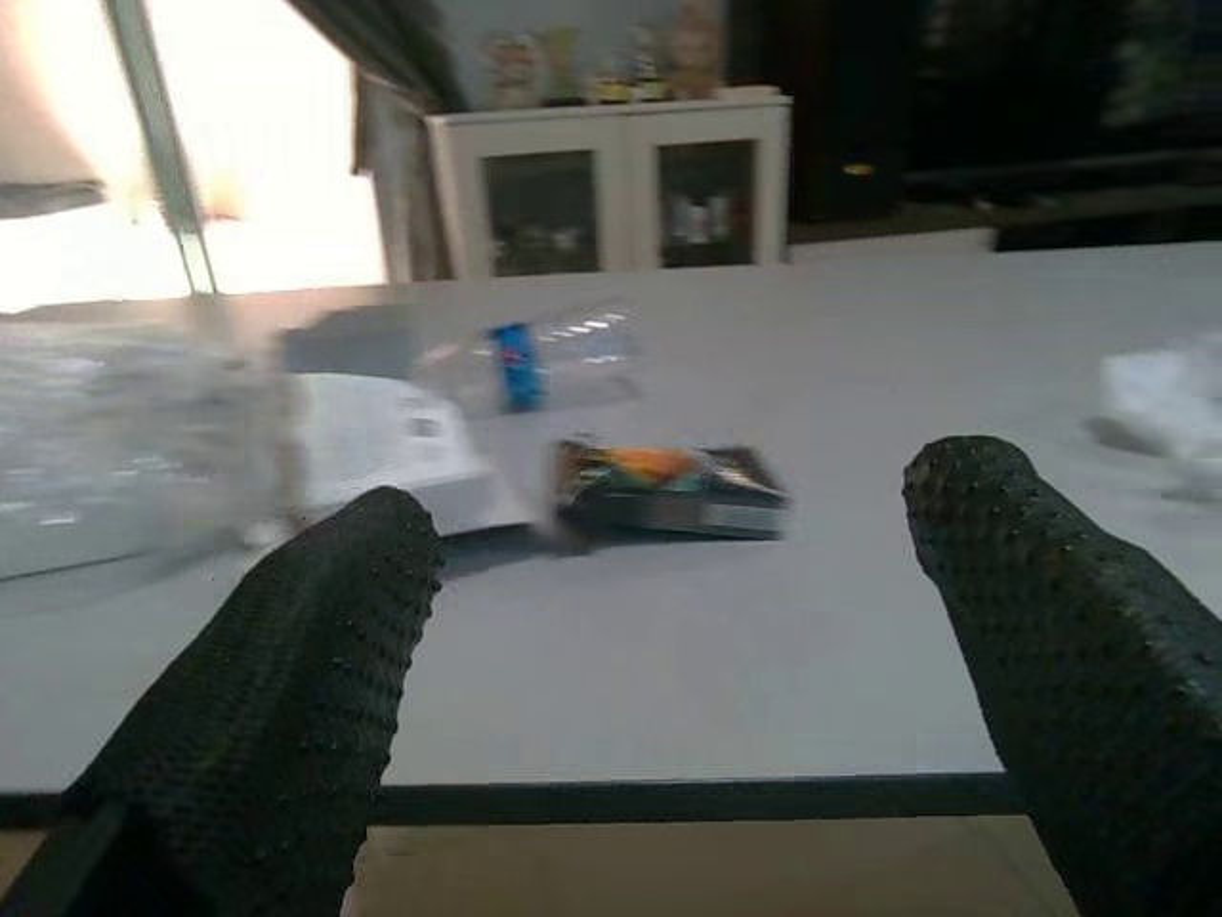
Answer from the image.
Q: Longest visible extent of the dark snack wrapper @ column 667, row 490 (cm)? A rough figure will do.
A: 9 centimeters.
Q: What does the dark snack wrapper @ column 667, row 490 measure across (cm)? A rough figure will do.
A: 4 centimeters.
